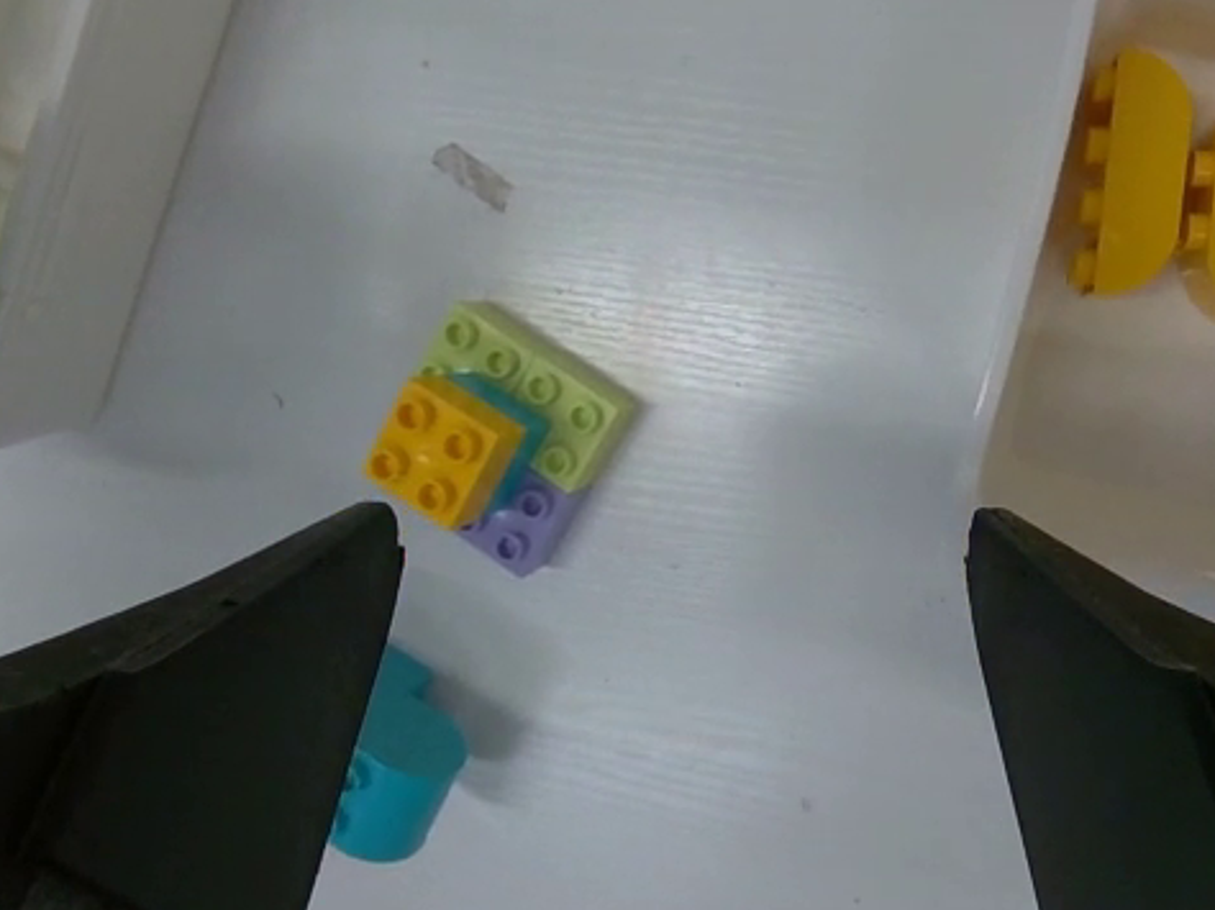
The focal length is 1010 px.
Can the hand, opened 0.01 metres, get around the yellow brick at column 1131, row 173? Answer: No.
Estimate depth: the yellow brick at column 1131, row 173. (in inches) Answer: 10.0 inches or so.
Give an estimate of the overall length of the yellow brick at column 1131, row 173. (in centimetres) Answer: It comes to about 6.1 centimetres.
